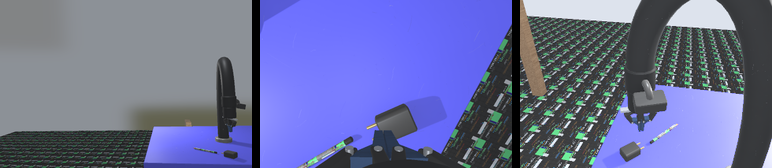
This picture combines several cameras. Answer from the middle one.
Sighting down the gripper, is the plug within 1 centimetre of that line? Reply YES or NO.
Answer:
NO
Report the depth value at the pen. I need it in centimetres.
Answer:
roughly 22.6 centimetres
Is the plug beyond where the jaws end up after a 6 centimetres advance along their pointing direction? Reply YES or NO.
Answer:
YES
By how much, and which way, is the pen off to the side of the gripper in centimetres?
Answer:
left by 8.2 centimetres
